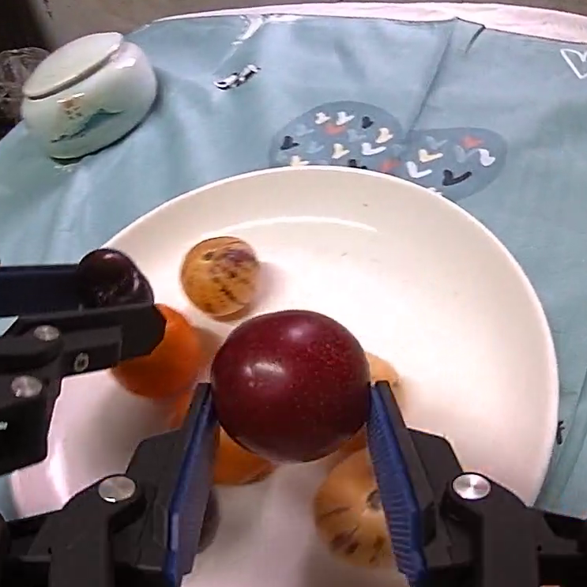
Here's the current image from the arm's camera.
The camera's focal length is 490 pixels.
direction to move the yellow-orange tomato at <155, 376> to reach the white oval plate at <370, 251>, left or right: right
direction to move the white oval plate at <370, 251> to reach the small tan round fruit at <221, 269>, left or right: left
The yellow-orange tomato at <155, 376> is the target; the vertical direction the small tan round fruit at <221, 269> needs to travel in the image is down.
The way the white oval plate at <370, 251> must go, vertically in the frame, to land at the yellow-orange tomato at <155, 376> is down.
